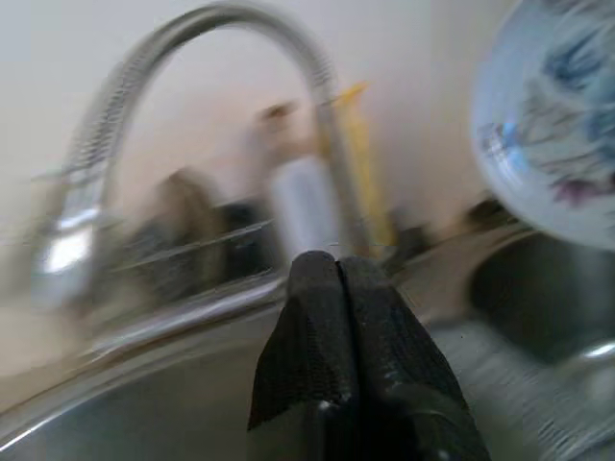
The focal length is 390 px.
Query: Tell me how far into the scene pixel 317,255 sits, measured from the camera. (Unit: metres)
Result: 0.093
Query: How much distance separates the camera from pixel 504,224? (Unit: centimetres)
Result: 44.4
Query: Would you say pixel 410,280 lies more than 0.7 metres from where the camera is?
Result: no
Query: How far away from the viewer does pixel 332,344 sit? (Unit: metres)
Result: 0.063
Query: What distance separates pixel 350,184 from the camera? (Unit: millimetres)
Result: 340
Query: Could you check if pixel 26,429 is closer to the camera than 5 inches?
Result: no
